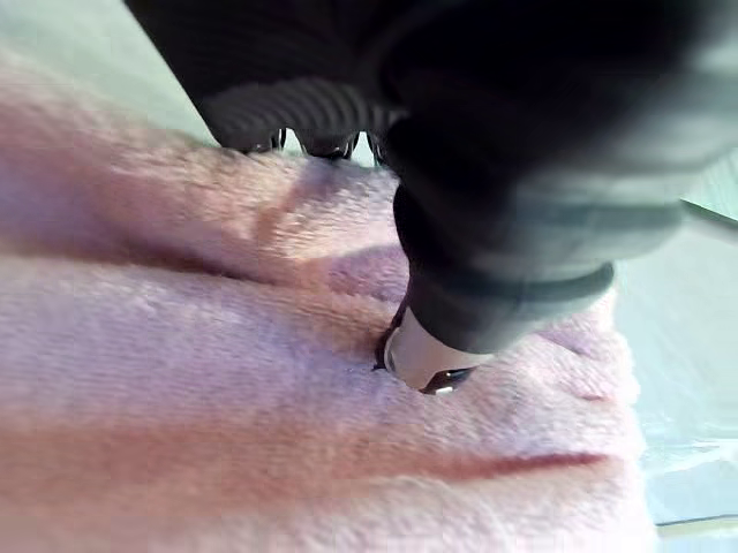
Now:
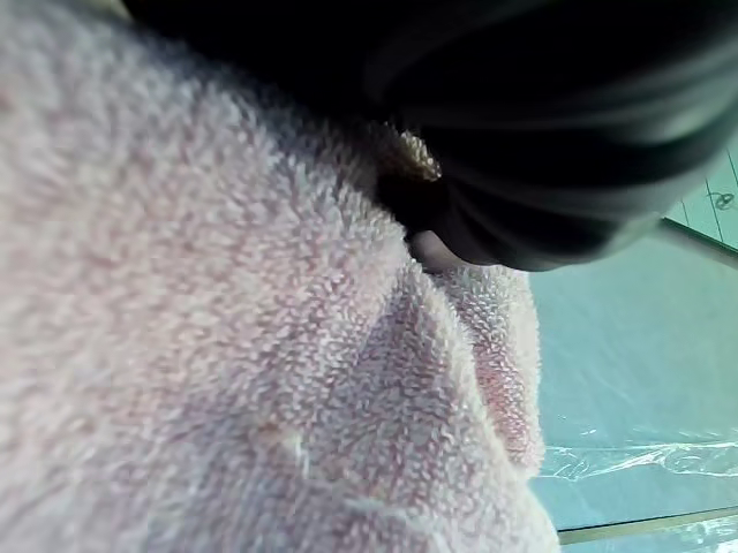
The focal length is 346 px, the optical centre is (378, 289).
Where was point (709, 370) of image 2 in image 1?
out of view
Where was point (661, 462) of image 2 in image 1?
[729, 459]
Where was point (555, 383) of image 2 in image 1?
hidden
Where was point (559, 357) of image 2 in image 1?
hidden
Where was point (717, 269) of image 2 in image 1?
out of view
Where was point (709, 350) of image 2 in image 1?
out of view
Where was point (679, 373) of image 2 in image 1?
out of view
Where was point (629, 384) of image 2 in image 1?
[693, 381]
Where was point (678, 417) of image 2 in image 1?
out of view
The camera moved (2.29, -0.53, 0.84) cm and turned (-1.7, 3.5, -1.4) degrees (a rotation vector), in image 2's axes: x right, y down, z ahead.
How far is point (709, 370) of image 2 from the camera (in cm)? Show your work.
Match in image 1: out of view, so can't triangulate
Depth ≈ 27.2 cm
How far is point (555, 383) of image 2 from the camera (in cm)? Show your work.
Match in image 1: hidden, so can't triangulate
Depth ≈ 20.0 cm
